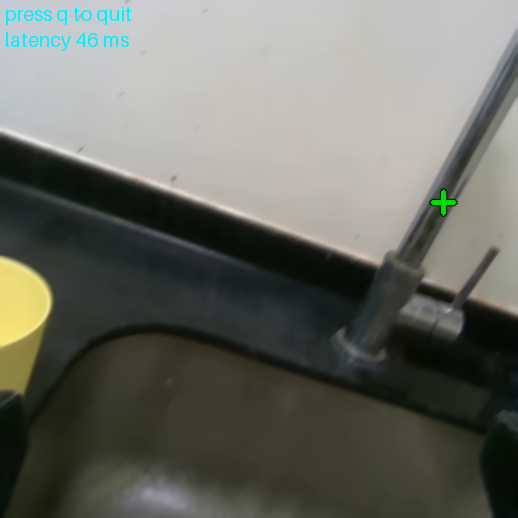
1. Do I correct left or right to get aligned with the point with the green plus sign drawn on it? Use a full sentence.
With respect to the fingers, the point with the green plus sign drawn on it is located on the right.
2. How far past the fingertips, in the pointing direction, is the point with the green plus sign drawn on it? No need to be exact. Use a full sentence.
Measured along the approach axis, the fingertips are short of the point with the green plus sign drawn on it by 282 millimetres.
